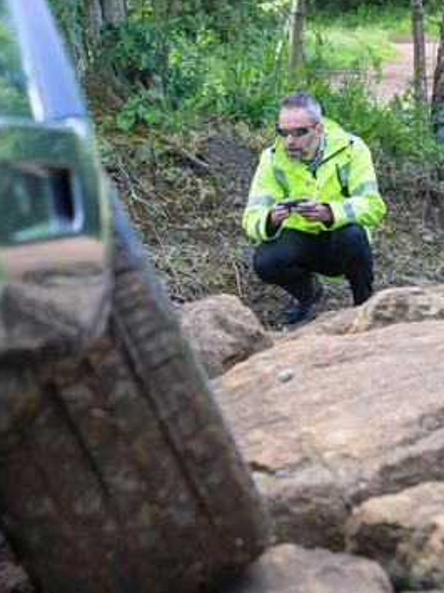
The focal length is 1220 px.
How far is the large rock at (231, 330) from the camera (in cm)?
429.3
